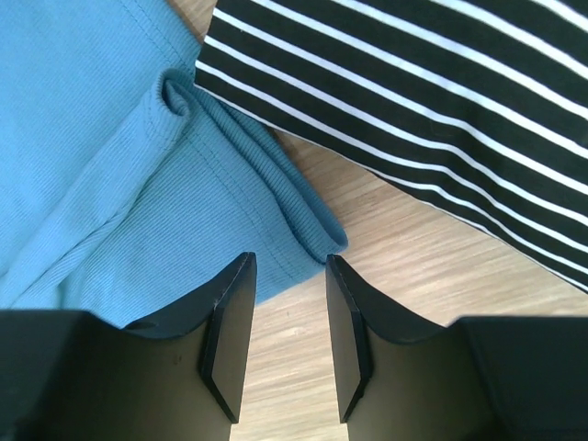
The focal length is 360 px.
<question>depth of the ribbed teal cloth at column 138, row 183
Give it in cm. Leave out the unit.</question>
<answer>16.4</answer>
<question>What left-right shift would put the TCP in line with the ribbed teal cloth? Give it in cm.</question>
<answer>6.9 to the left</answer>
